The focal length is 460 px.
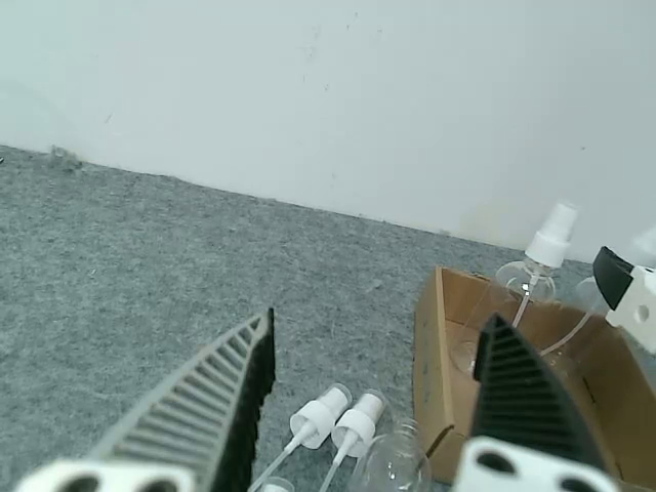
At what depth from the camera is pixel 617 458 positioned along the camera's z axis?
1.215 feet

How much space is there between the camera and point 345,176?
606mm

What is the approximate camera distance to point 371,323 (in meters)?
0.463

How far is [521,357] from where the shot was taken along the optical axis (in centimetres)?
10.3

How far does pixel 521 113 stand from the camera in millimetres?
544

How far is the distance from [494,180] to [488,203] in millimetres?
33

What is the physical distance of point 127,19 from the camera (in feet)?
1.660

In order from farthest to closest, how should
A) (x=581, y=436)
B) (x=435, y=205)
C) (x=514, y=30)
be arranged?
(x=435, y=205)
(x=514, y=30)
(x=581, y=436)

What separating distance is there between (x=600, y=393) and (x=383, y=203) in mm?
329

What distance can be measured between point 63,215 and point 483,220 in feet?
1.680

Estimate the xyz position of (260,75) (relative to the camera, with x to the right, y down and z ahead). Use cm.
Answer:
(-7.5, -19.9, 53.6)

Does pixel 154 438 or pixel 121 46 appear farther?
pixel 121 46

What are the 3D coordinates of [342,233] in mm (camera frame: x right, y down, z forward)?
(21, -19, 576)

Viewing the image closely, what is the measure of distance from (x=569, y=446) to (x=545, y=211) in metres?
0.602

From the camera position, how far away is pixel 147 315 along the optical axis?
0.405 m

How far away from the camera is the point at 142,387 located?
34.7 centimetres

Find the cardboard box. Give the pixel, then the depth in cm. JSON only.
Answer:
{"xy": [431, 360], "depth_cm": 38.1}

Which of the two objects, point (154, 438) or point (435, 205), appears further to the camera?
point (435, 205)

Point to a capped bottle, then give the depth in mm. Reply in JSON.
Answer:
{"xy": [534, 278], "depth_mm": 378}
